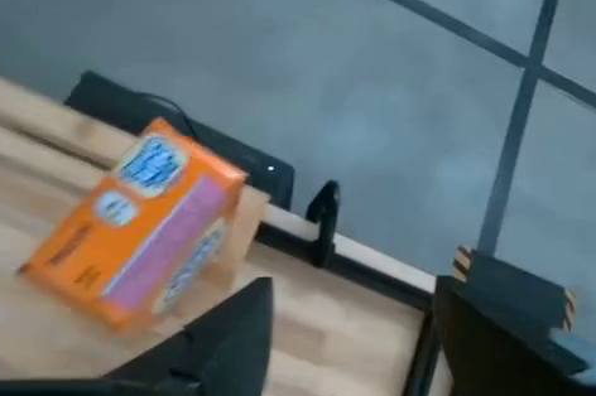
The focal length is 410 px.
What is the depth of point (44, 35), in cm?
124.7
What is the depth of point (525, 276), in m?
1.439
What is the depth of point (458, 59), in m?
1.588
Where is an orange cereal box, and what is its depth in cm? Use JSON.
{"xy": [118, 260], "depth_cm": 13.4}
